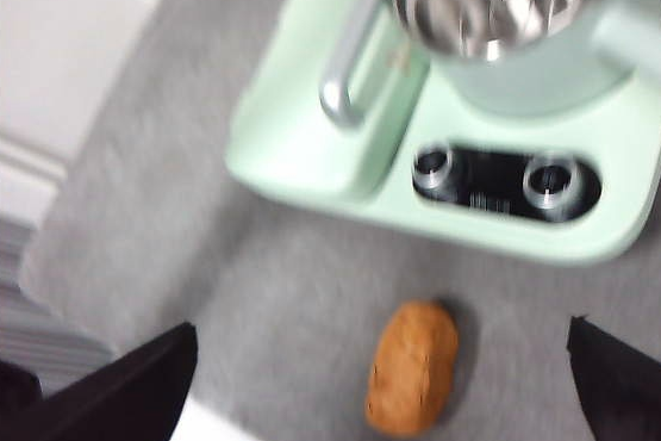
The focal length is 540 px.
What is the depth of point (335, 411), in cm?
43.2
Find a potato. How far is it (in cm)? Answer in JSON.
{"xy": [411, 371], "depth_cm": 35.8}
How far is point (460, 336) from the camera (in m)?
0.40
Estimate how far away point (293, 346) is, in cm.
47.7
